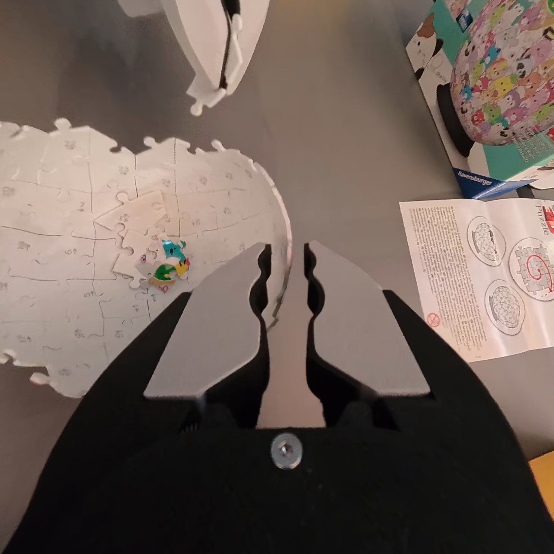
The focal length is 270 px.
The scene depth at the surface at 133,173 is 158 mm.
Measured point to point, the surface at 451,336 and the surface at 114,192 are 273 mm apart.
The actual distance between the surface at 133,173 and the surface at 442,183 is close to 274 mm.
From the surface at 393,56 to the surface at 244,337 it is 361 mm.
The range from the camera to the surface at 244,337 is 80 mm.
